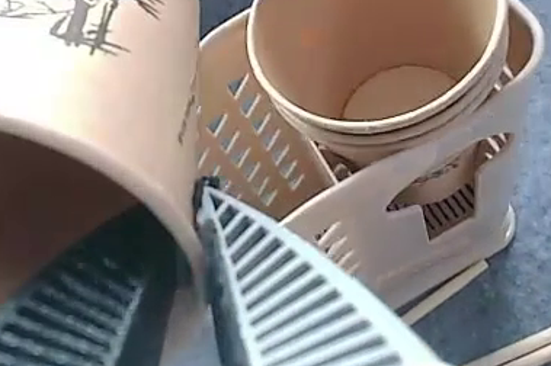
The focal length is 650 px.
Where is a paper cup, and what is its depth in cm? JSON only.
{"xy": [380, 15], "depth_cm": 24.5}
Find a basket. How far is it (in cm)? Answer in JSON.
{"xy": [403, 250], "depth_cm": 26.5}
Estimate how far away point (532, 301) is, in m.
0.302
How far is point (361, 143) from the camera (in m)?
0.197
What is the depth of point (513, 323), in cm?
30.0
